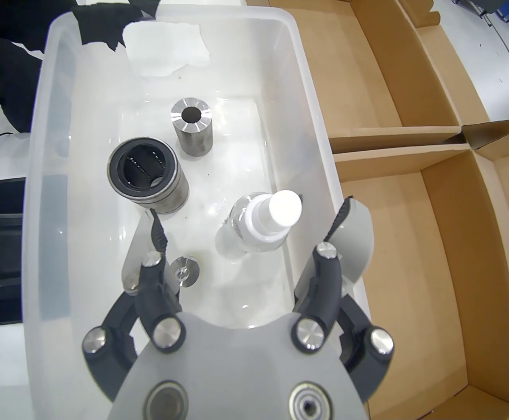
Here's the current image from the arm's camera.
Give an estimate of the overall length of the smaller steel cylinder at [191, 115].
(a) 5.9 centimeters (b) 3.3 centimeters
-> a
2 centimeters: is the smaller steel cylinder at [191, 115] wider than that?
(a) Yes (b) No
-> a
